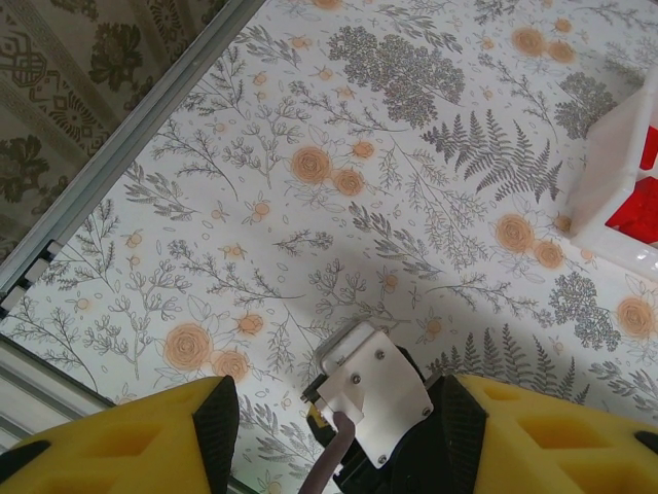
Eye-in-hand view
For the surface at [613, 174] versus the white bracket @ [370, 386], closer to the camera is the white bracket @ [370, 386].
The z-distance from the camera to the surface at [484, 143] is 42.6 cm.
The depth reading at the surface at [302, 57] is 42.4 cm.
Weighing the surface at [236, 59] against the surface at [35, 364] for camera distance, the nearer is the surface at [35, 364].
